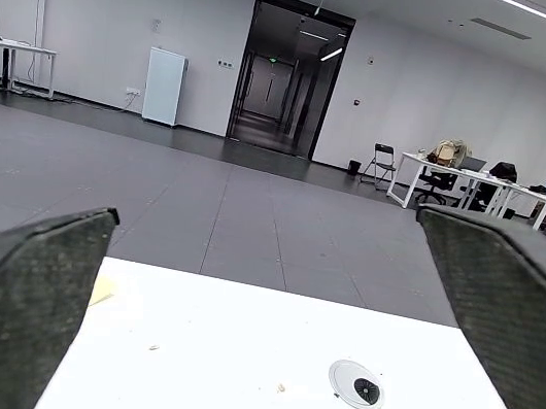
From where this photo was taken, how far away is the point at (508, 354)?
Close to 5.9 centimeters.

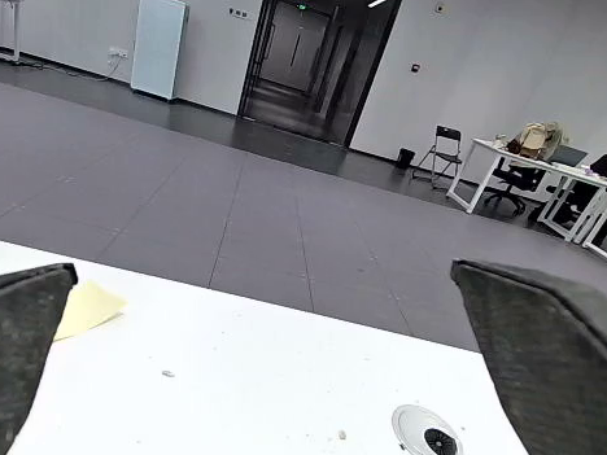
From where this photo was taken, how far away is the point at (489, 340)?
Close to 8.5 centimeters.

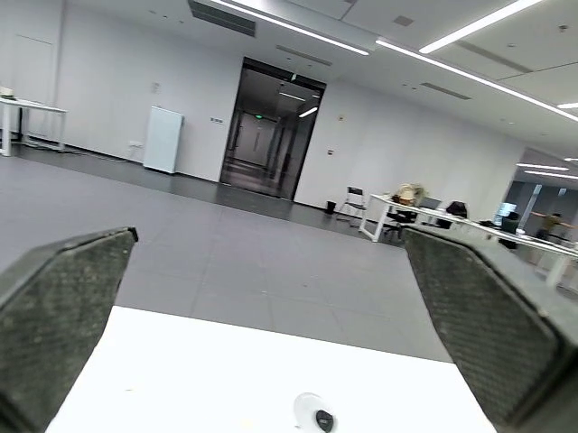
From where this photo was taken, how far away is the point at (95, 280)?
Close to 7.4 centimeters.

